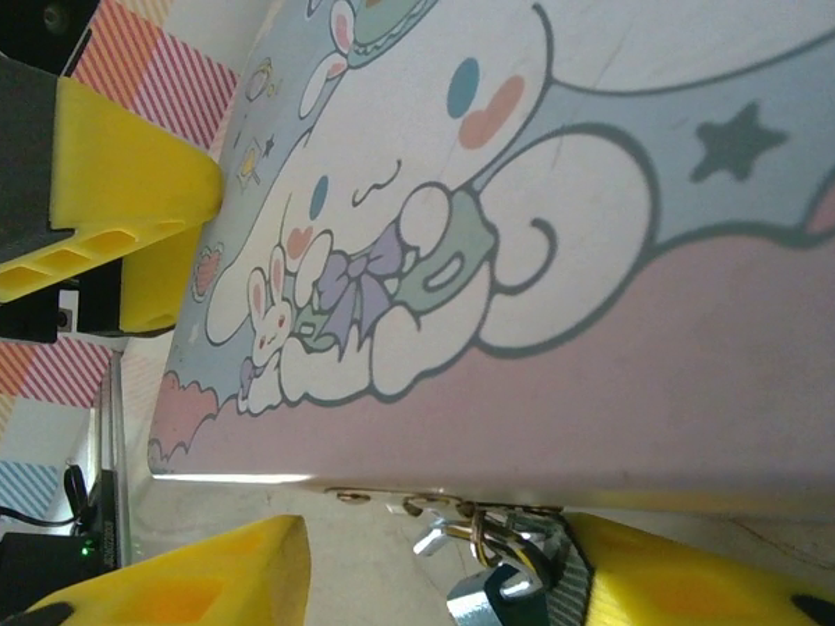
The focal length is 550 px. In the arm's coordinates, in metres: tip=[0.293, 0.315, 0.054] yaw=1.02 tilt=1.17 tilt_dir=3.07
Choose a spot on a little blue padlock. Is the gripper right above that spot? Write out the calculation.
Little blue padlock: at (498, 612)
Where the gripper would land: (483, 549)
Error right in the picture ≈ 0.002 m
Error up in the picture ≈ -0.011 m
Picture right, in the arm's axes = (cos(yaw), sin(yaw)) = (cos(1.02), sin(1.02)) = (0.523, 0.852)
Picture up, in the arm's axes = (-sin(yaw), cos(yaw)) = (-0.852, 0.523)
Move = error right * picture right + error up * picture up = 0.002 * (0.523, 0.852) + (-0.011) * (-0.852, 0.523) = (0.010, -0.004) m
Target = tip + move = (0.293, 0.315) + (0.010, -0.004) = (0.303, 0.311) m
Distance to move = sqrt(0.010^2 + (-0.004)^2) = 0.011 m
Lined up (within 0.02 m)? 0.011 < 0.02, so yes
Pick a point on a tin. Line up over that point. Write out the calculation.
Tin: at (562, 278)
Where the gripper would land: (483, 549)
Error right in the picture ≈ 0.054 m
Error up in the picture ≈ 0.009 m
Picture right, in the arm's axes = (cos(yaw), sin(yaw)) = (cos(1.02), sin(1.02)) = (0.523, 0.852)
Picture up, in the arm's axes = (-sin(yaw), cos(yaw)) = (-0.852, 0.523)
Move = error right * picture right + error up * picture up = 0.054 * (0.523, 0.852) + 0.009 * (-0.852, 0.523) = (0.021, 0.051) m
Target = tip + move = (0.293, 0.315) + (0.021, 0.051) = (0.314, 0.366) m
Distance to move = sqrt(0.021^2 + 0.051^2) = 0.055 m
Lined up before the move (within 0.02 m)? 0.055 >= 0.02, so no
